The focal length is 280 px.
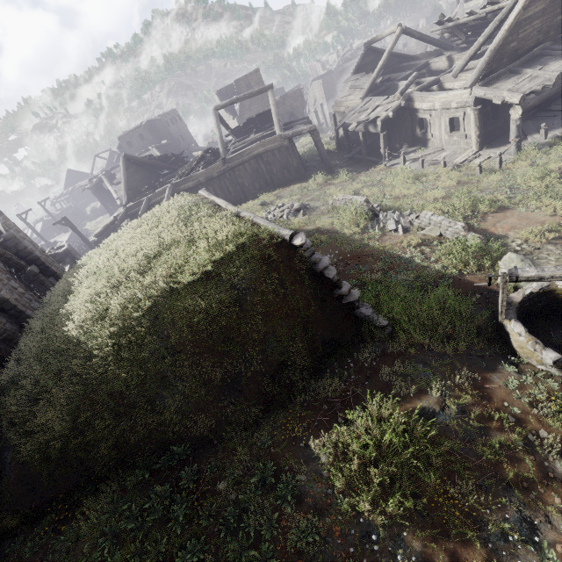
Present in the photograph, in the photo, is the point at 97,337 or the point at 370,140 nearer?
the point at 97,337

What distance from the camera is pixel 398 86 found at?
21.2 m

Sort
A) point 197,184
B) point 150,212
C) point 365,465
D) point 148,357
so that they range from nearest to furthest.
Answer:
point 365,465 → point 148,357 → point 150,212 → point 197,184

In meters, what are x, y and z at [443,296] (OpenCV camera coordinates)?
(3.85, 0.36, 6.65)

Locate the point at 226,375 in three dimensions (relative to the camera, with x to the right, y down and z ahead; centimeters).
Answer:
(-107, 184, 547)

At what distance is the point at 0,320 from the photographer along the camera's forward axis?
30.8ft

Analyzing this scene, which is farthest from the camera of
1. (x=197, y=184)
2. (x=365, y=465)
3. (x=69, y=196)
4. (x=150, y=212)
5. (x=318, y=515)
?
(x=69, y=196)

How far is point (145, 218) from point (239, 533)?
978cm

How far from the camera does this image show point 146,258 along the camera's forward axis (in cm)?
663

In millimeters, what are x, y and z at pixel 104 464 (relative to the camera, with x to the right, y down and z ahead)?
(-3126, 3235, 4965)

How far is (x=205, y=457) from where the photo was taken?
16.6 feet

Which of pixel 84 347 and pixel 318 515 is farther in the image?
pixel 84 347

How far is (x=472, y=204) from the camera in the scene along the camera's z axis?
10.9 m

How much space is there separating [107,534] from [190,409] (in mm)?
1963

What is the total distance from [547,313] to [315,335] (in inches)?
199

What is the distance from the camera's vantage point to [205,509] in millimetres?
4297

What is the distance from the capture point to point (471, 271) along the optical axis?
7.86 meters

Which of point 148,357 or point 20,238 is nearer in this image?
point 148,357

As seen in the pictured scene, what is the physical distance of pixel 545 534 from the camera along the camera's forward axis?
343 centimetres

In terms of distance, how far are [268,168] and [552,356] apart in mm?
19748

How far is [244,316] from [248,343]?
535 mm

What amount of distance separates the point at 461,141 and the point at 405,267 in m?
12.5

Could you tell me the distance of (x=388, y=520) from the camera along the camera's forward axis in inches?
147
